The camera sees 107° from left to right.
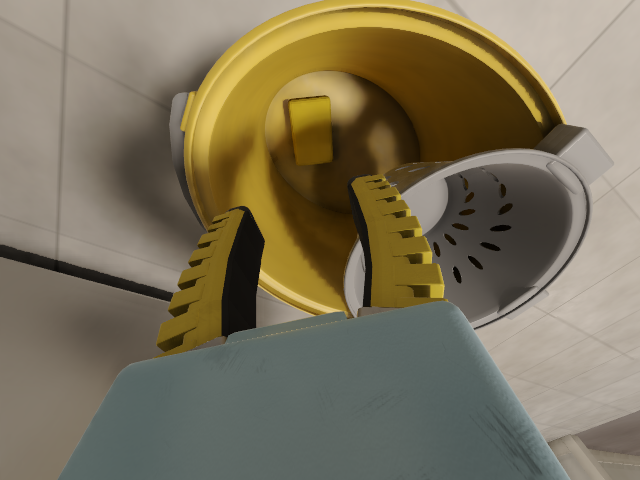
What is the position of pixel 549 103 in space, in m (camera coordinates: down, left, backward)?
(-0.099, -0.167, -0.172)

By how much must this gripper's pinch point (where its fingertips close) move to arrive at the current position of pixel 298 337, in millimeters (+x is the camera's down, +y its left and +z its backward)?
(34, -5, 89)

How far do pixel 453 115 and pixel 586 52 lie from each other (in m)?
0.327

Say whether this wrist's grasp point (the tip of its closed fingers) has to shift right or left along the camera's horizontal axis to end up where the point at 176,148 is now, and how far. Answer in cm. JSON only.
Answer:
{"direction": "left", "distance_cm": 9.7}

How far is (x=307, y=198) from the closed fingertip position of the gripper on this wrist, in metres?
0.343

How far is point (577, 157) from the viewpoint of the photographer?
169 mm

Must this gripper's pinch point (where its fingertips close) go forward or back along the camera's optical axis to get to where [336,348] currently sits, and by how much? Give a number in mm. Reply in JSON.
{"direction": "back", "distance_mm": 93}

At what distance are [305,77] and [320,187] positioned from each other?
17.9 centimetres

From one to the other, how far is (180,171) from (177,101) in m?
0.050

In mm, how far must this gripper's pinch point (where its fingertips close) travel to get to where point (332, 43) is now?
143

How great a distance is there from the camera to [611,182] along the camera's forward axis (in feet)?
1.733

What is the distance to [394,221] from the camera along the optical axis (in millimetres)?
90

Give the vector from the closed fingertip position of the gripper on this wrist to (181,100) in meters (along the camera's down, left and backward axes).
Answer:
(-0.080, 0.083, -0.020)

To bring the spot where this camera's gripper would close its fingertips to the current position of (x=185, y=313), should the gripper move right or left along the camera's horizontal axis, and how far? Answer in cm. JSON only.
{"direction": "left", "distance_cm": 3.5}

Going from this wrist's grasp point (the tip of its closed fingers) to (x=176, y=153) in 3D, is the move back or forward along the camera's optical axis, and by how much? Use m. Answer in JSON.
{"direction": "forward", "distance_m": 0.040}

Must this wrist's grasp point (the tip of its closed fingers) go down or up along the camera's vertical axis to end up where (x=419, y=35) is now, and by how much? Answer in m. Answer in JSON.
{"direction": "up", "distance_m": 0.117}

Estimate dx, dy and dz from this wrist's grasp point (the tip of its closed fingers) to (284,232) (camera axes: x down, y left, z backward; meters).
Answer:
(0.003, 0.040, -0.192)

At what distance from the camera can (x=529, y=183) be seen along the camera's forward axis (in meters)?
0.210

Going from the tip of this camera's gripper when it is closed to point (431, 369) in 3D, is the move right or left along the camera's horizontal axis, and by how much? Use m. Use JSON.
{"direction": "right", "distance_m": 0.029}

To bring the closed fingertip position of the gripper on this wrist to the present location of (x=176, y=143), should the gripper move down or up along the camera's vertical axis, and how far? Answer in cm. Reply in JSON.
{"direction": "up", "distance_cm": 5.8}
